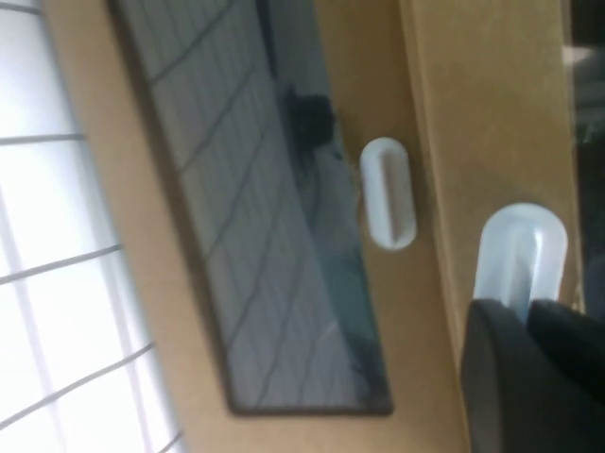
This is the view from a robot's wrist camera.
* **the surface at column 197, row 394 observed depth:** 25 cm.
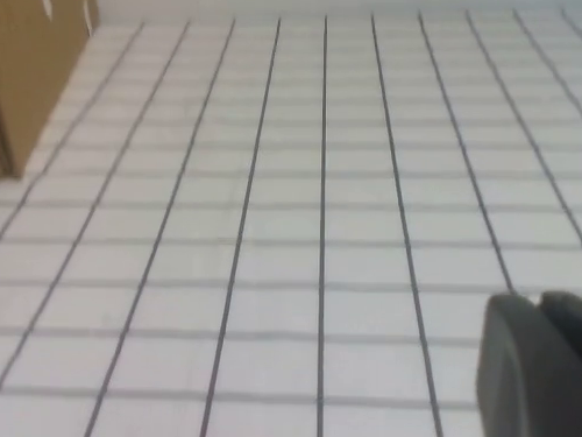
* **the surface at column 275, row 218 observed depth:** 42 cm.
